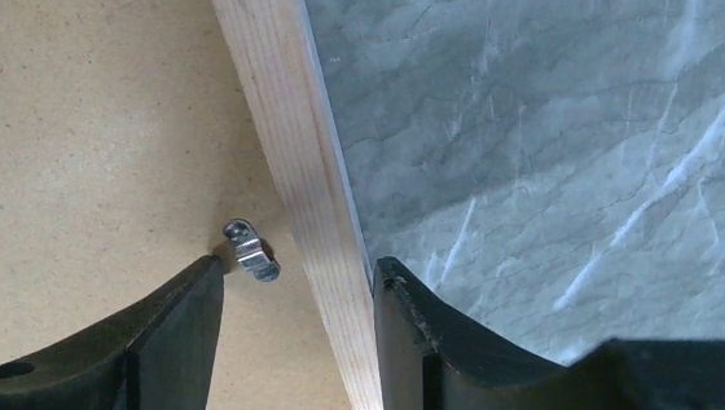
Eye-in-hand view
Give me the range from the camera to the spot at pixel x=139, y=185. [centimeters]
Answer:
13.6 cm
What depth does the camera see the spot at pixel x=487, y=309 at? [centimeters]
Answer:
18.7 cm
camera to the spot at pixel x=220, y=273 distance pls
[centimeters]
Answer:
14.0 cm
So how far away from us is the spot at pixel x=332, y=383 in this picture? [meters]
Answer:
0.189 m
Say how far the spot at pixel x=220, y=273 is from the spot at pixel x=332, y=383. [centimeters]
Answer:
7.0 cm
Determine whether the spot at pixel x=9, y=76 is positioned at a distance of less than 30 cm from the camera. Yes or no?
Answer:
yes
